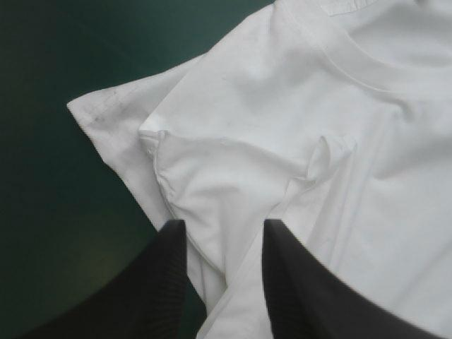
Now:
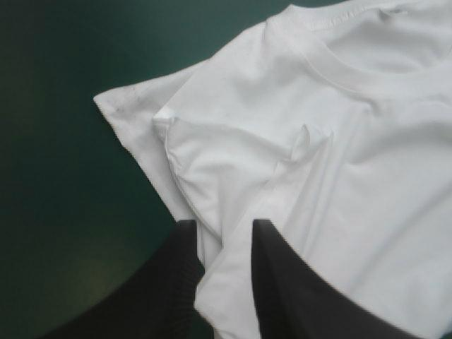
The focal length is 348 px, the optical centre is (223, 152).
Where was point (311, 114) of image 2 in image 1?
[329, 120]
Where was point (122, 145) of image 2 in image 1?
[104, 161]
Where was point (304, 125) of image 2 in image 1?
[322, 136]
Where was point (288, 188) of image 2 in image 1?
[303, 211]
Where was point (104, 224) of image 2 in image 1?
[86, 256]
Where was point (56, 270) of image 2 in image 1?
[34, 310]
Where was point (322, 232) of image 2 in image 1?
[343, 261]
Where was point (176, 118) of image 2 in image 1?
[166, 132]
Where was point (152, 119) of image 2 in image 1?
[138, 131]
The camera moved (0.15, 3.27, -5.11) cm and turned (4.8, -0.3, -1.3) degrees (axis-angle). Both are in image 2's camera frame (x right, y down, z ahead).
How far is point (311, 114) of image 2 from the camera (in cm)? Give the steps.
Same point in image 1: (329, 120)
Lens distortion: small
With the camera's turn undone = (329, 120) rotated by (-4.8, 0.3, 1.3) degrees = (331, 152)
Shift in y = 152 - 114 = 38 px
Pixels from centre = 152 - 152 = 0 px
Depth = (focal length · move down - pixels from centre · move ahead) / shift = (348 · 3.27 - 0 · (-5.11)) / 38 = (1137.96 - 0) / 38 = 1137.96 / 38 = 29.9 cm
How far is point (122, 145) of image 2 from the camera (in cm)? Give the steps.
Same point in image 1: (104, 161)
Lens distortion: small
With the camera's turn undone = (104, 161) rotated by (-4.8, 0.3, 1.3) degrees = (105, 188)
Shift in y = 188 - 145 = 43 px
Pixels from centre = 188 - 152 = 36 px
Depth = (focal length · move down - pixels from centre · move ahead) / shift = (348 · 3.27 - 36 · (-5.11)) / 43 = (1137.96 - (-183.96)) / 43 = 1321.92 / 43 = 30.7 cm
